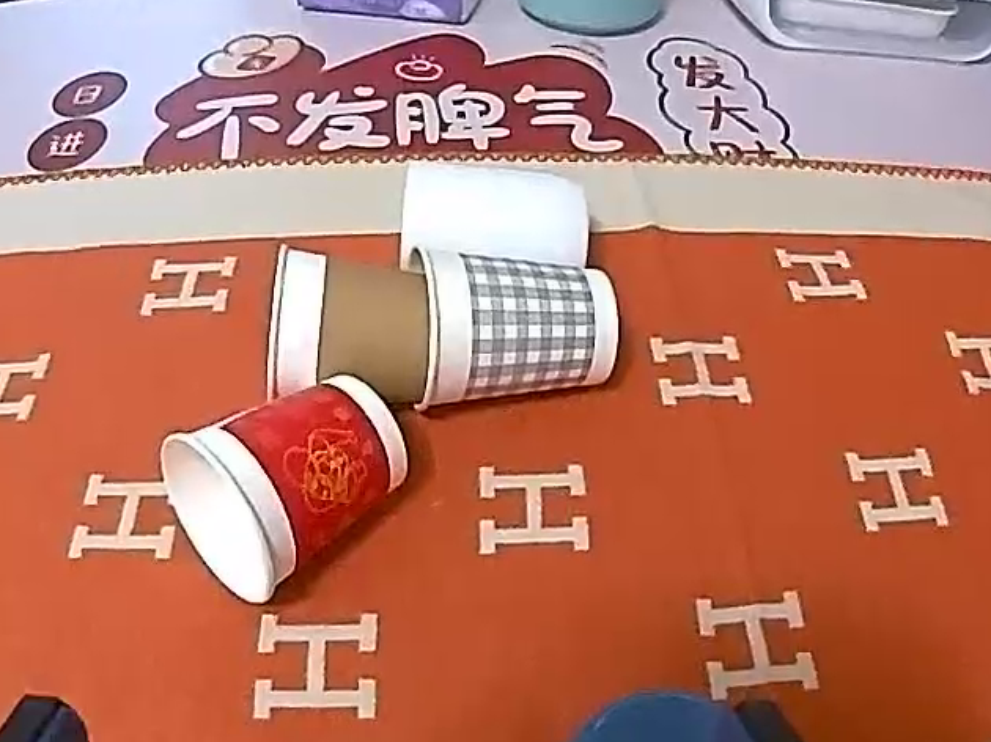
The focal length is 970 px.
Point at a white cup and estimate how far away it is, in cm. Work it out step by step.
Location: (493, 216)
Edges: (401, 210), (588, 219)
Span in pixels = √((588 − 401)² + (219 − 210)²) = 187 px
Actual span ≈ 9.5 cm
Depth = focal length × actual span ÷ span in pixels = 970 × 9.5 ÷ 187 = 49.3 cm
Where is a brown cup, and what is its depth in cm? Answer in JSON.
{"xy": [343, 340], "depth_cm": 41.4}
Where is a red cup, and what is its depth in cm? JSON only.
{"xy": [291, 483], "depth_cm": 36.3}
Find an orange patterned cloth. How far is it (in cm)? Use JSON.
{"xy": [902, 425], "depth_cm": 45.0}
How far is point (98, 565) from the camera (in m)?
0.409
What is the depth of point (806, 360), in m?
0.480
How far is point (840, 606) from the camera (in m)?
0.386
